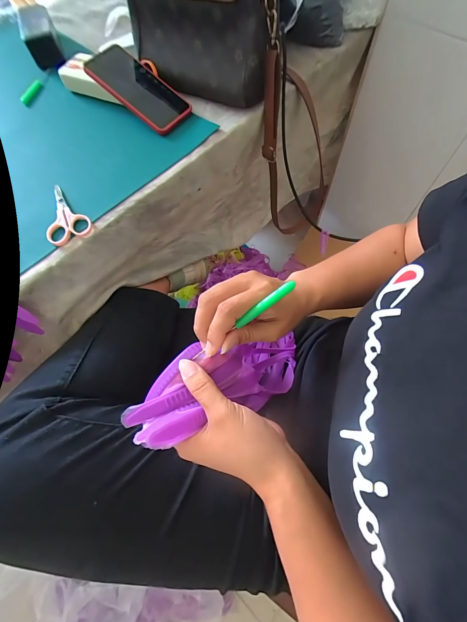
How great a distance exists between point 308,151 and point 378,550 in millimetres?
838

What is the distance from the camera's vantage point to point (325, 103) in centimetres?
65.5

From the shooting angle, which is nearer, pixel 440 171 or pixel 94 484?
pixel 94 484

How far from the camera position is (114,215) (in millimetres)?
414

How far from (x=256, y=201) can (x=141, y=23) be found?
358mm

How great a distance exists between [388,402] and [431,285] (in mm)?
91

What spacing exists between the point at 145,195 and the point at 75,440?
325 mm

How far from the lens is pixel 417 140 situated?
61.1 cm

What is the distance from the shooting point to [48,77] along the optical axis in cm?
56.0

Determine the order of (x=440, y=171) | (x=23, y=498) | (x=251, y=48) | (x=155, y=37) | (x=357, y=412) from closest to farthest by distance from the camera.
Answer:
(x=357, y=412)
(x=23, y=498)
(x=251, y=48)
(x=155, y=37)
(x=440, y=171)

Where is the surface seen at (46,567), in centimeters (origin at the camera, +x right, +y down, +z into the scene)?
(-18.1, 24.8, 29.3)

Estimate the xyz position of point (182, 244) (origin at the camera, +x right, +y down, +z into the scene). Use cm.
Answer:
(-10.2, -13.6, 60.1)

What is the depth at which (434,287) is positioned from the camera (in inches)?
8.25

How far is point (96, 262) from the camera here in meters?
0.43

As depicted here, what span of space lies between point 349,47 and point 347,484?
0.76 m

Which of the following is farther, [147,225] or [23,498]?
[147,225]

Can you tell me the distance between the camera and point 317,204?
3.998 ft

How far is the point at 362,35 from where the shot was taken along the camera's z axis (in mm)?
580

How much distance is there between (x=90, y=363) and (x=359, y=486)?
0.32 metres

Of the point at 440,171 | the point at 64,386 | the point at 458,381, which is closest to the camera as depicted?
the point at 458,381

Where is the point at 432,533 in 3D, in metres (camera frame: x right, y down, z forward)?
(0.102, 0.114, 0.152)

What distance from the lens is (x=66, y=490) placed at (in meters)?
0.28

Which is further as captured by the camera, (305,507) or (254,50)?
(254,50)
